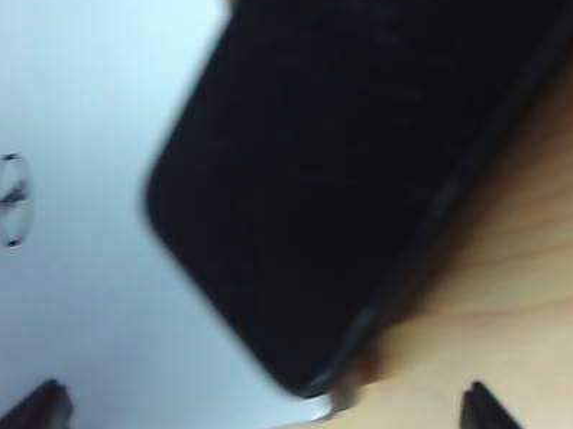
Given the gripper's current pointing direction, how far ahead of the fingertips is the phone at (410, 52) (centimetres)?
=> 7.1
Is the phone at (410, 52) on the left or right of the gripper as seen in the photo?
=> right
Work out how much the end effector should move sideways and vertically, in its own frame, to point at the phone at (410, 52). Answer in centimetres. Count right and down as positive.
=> [2.5, -2.6]
